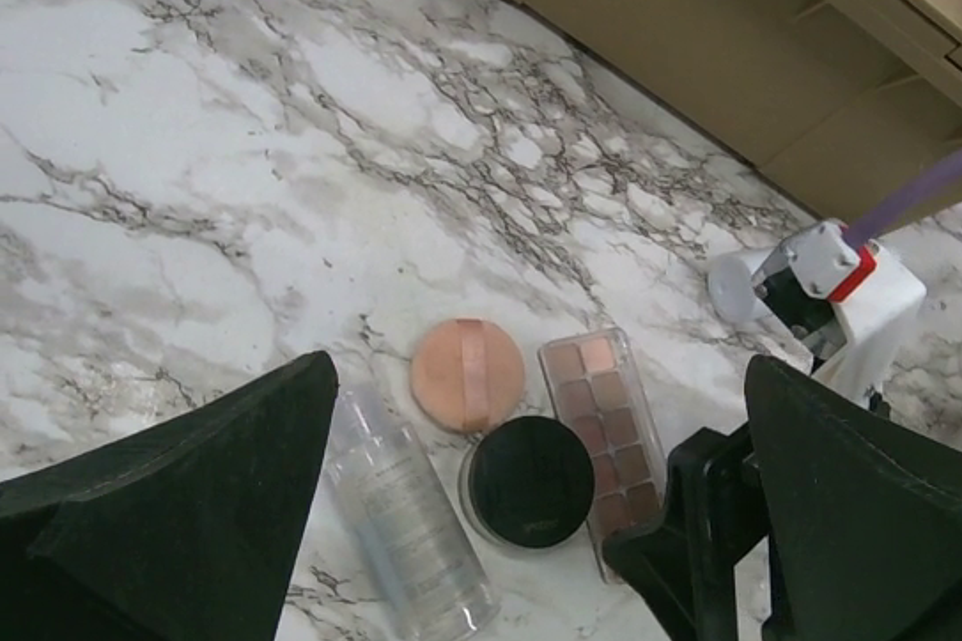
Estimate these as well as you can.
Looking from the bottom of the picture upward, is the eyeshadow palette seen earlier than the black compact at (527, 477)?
no

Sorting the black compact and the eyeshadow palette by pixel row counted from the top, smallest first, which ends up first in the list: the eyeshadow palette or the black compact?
the eyeshadow palette

